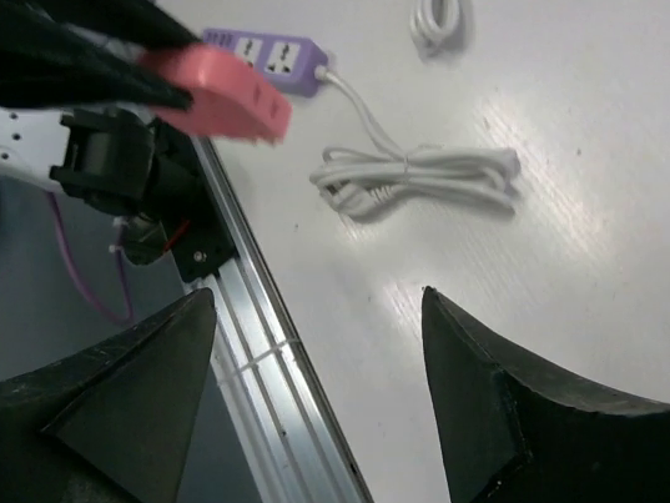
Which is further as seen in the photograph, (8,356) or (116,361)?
(8,356)

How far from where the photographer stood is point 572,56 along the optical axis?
0.39 metres

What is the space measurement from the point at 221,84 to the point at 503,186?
249 millimetres

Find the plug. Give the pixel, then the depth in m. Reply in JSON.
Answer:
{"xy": [218, 94], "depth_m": 0.188}

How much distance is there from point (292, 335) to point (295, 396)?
5.7 centimetres

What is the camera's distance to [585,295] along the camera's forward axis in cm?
35.3

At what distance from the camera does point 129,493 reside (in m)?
0.09

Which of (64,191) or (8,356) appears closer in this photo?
(64,191)

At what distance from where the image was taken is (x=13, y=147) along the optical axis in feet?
1.28

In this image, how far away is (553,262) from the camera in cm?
36.7

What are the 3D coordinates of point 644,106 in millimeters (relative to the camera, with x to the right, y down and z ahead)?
(228, -107, 356)

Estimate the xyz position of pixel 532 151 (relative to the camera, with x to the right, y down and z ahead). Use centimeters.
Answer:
(15.7, -8.0, 38.8)

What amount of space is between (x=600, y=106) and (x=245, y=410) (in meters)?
0.40

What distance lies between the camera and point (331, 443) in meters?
0.42

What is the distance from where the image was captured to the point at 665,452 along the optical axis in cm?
4.3

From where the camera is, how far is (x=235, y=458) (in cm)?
46.2

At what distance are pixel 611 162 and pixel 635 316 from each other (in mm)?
113

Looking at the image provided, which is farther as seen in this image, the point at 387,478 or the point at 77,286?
the point at 77,286
